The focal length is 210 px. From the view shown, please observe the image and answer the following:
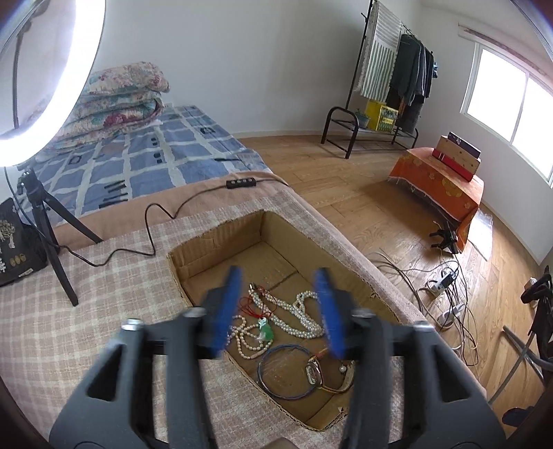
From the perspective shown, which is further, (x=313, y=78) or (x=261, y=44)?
(x=313, y=78)

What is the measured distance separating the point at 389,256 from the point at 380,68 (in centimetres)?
157.9

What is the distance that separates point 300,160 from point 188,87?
93.8 centimetres

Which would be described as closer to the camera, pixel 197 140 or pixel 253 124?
pixel 197 140

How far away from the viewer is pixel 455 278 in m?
0.648

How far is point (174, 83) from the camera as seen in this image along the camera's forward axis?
1.067 metres

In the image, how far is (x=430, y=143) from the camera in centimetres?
227.0

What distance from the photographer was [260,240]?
345 millimetres

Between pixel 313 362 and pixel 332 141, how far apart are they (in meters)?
1.948

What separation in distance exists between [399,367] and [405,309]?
0.097 metres

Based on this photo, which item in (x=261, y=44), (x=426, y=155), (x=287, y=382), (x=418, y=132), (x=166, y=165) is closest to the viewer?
(x=287, y=382)

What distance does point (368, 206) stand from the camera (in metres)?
1.130

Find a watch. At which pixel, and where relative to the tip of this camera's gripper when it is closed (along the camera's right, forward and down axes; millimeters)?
[313,373], offset (39, 52, 133)

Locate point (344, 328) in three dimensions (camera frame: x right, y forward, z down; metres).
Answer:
(0.025, 0.068, 0.041)

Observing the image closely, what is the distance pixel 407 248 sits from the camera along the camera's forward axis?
902 mm

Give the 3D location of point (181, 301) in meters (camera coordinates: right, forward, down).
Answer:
(-0.126, 0.246, 0.111)

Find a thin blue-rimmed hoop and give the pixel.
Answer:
[289,371]

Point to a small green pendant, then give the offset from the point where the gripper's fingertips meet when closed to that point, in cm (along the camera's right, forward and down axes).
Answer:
[265, 330], offset (-1.3, 9.7, 9.9)

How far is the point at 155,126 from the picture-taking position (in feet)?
2.611

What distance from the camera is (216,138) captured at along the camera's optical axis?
751mm
